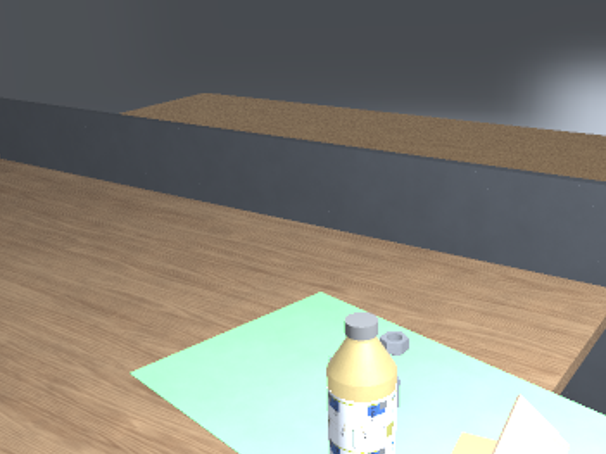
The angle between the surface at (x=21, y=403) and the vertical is 90 deg.
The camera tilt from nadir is 70 deg.
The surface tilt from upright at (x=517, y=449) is 49 deg.
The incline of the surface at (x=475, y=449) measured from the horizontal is 0 deg.
